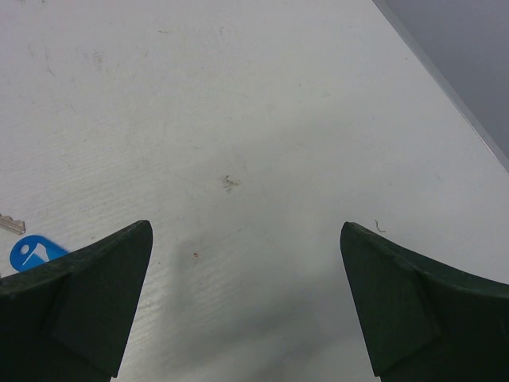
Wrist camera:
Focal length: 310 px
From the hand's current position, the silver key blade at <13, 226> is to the left.
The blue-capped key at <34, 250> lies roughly 13.4 cm from the fingertips.
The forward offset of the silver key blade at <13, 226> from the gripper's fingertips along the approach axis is 2.5 cm.
